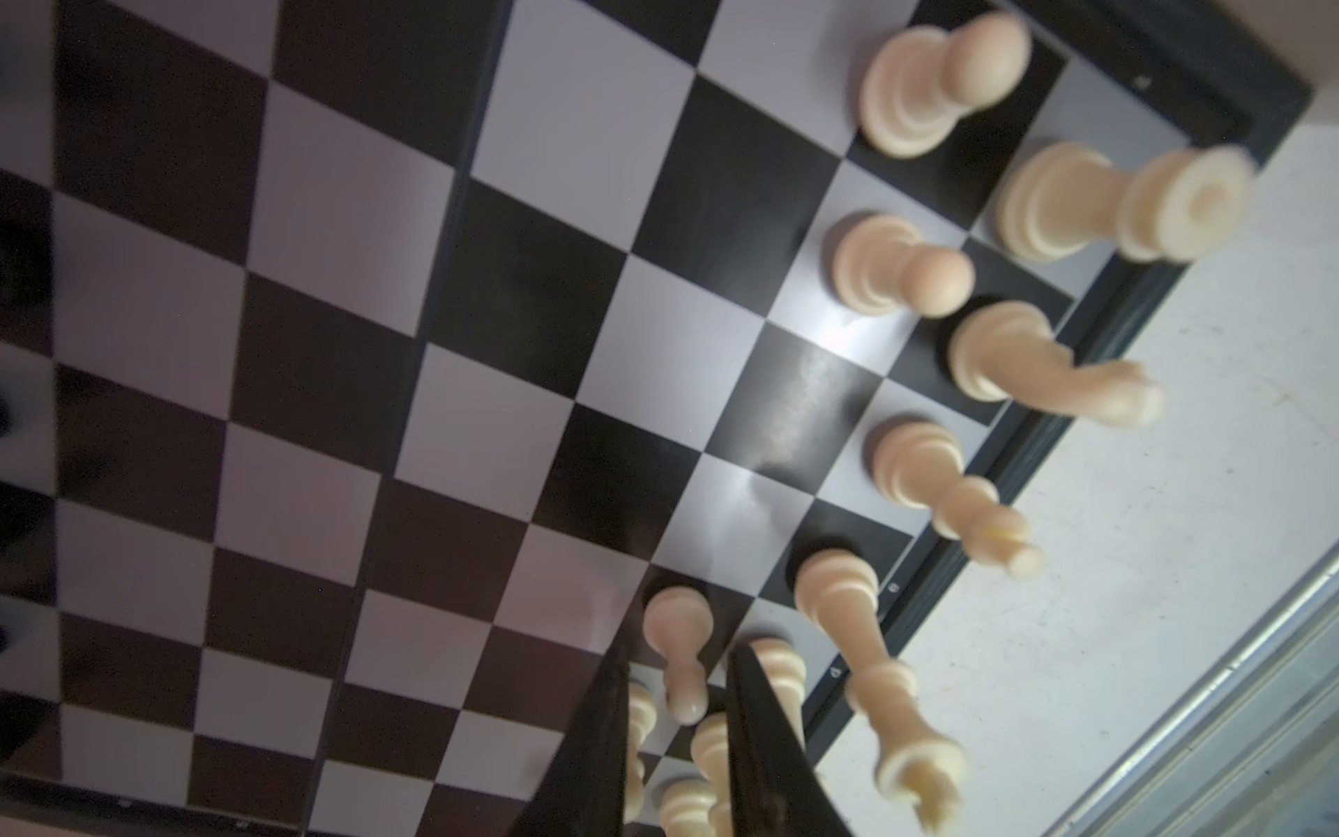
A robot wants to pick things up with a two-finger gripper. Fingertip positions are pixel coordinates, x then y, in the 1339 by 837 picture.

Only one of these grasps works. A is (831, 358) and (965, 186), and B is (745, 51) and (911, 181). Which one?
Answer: A

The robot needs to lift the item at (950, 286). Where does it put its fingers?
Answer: [[866, 197], [895, 338]]

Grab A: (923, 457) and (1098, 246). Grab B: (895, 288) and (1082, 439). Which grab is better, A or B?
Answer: B

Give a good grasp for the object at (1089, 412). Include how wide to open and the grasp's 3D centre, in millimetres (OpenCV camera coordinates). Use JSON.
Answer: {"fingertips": [[913, 280], [1079, 431]], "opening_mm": 48, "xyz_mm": [60, -9, 85]}

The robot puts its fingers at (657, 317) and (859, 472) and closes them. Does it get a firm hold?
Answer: No

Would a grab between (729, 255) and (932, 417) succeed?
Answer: No

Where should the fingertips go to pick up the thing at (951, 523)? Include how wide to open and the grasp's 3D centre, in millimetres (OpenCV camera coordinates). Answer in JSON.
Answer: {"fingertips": [[866, 477], [985, 469]], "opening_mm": 24, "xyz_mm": [50, 11, 92]}

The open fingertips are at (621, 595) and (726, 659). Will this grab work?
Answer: Yes

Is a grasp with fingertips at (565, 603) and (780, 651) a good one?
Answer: No

